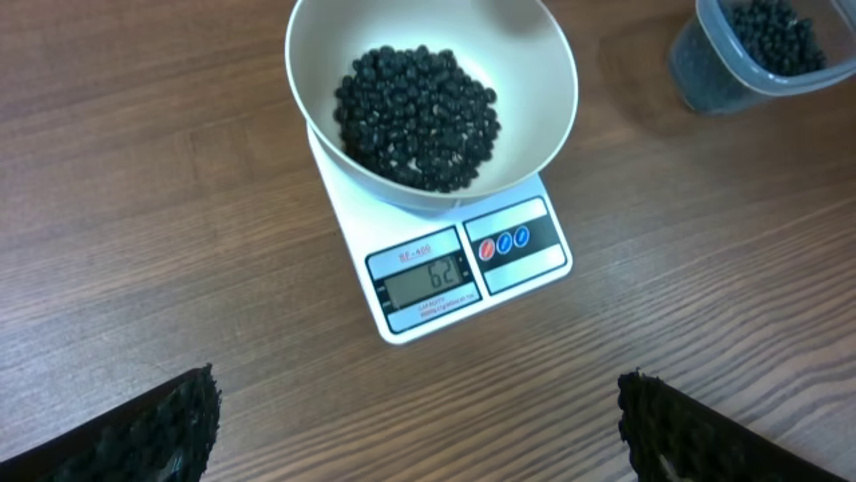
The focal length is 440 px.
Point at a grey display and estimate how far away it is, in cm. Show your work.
Location: (432, 279)
Edges: (390, 294), (457, 268)
Size in the image = sqrt((457 - 390)^2 + (294 - 268)^2) = 72 px
Real size: about 4.9 cm
Depth = focal length * real size / size in the image = 440 * 4.9 / 72 = 29.9 cm
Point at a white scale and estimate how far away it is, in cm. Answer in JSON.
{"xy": [452, 261], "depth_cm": 29.9}
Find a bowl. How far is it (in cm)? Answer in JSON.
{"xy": [503, 38], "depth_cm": 29.7}
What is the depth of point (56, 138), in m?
0.290
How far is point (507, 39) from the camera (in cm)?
29.5
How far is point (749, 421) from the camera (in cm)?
33.3
